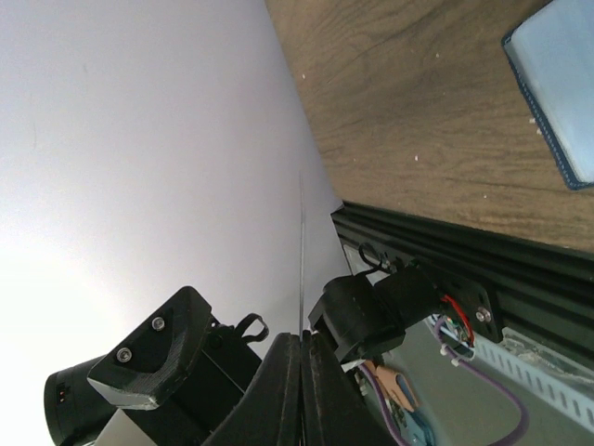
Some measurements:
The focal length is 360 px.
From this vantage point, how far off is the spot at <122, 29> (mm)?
569 mm.
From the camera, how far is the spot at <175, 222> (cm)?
63.4 cm.
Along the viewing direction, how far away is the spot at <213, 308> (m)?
0.676 m.
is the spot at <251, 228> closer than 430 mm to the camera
No.
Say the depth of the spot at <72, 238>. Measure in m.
0.591 m.
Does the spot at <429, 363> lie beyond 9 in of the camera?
Yes.
